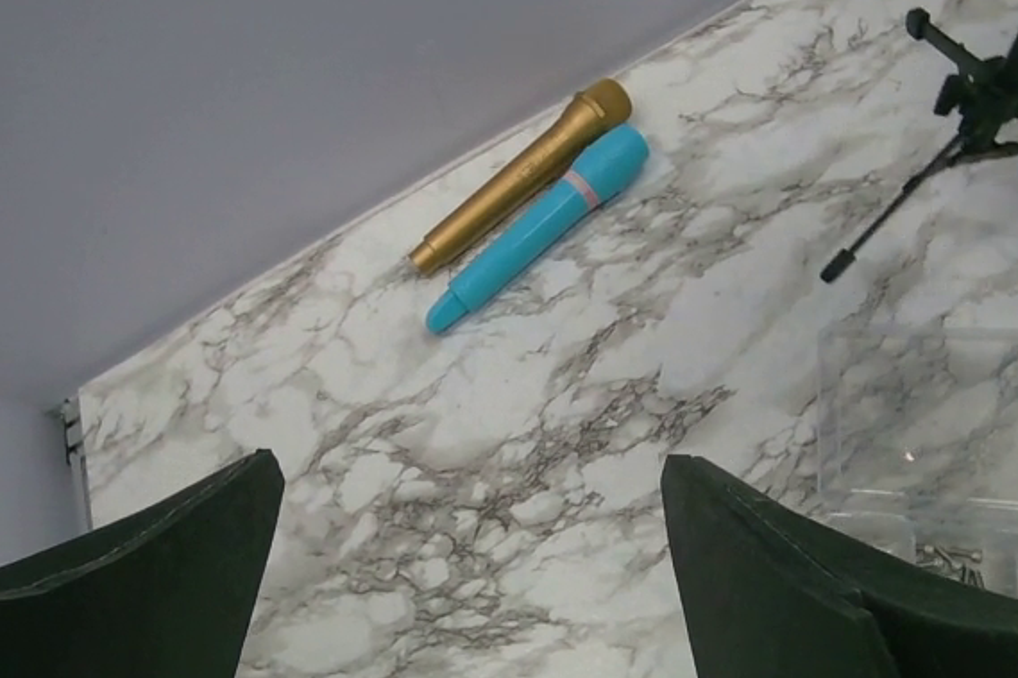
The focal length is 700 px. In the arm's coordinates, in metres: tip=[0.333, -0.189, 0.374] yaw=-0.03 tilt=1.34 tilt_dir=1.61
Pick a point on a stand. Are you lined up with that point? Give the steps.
Stand: pixel (992, 92)
Where the gripper would land, going straight down: (651, 642)
Gap right in the image ~ 0.218 m
Gap up in the image ~ 0.245 m
Image right, in the arm's axes = (cos(yaw), sin(yaw)) = (cos(-0.03), sin(-0.03)) = (1.000, -0.030)
Image up, in the arm's axes = (-sin(yaw), cos(yaw)) = (0.030, 1.000)
Move = gap right * image right + gap up * image up = 0.218 * (1.000, -0.030) + 0.245 * (0.030, 1.000) = (0.225, 0.238) m
Goal = tip + move = (0.333, -0.189) + (0.225, 0.238) = (0.558, 0.049) m
Distance to move = sqrt(0.225**2 + 0.238**2) = 0.328 m
Lined up (within 0.02 m)? 0.328 >= 0.02, so no
